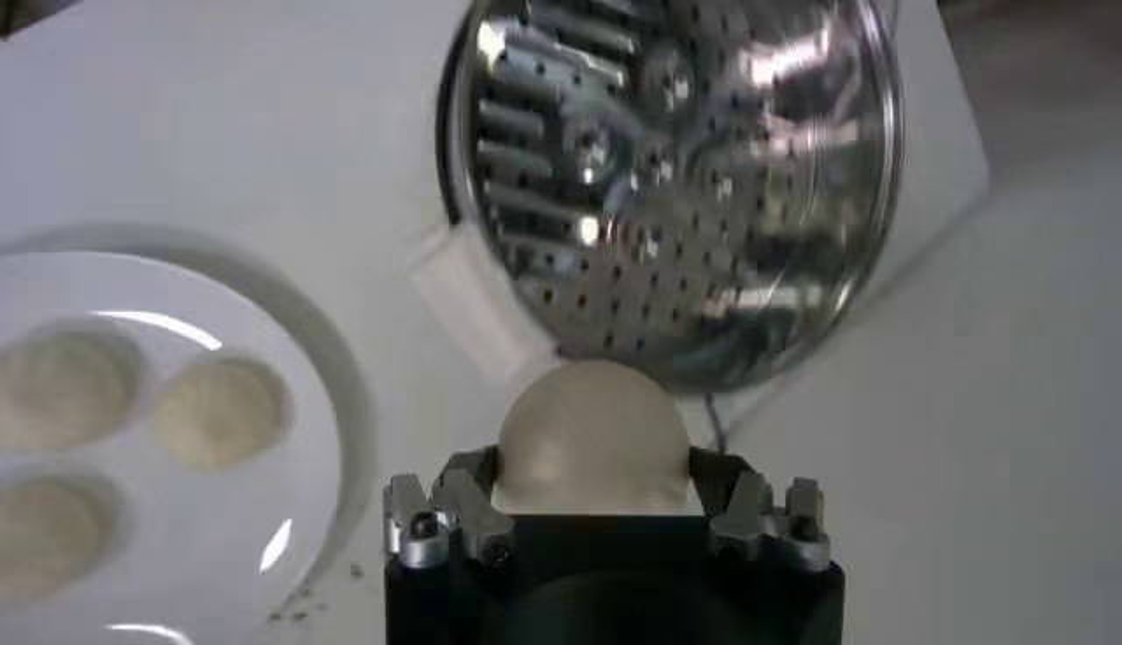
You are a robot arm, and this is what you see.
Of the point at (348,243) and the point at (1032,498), the point at (1032,498) is higher.
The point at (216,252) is 0.0 centimeters above the table.
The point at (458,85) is 17.0 centimeters above the table.
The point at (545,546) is 38.6 centimeters above the table.
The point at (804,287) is 19.5 centimeters above the table.
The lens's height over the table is 49.9 centimeters.
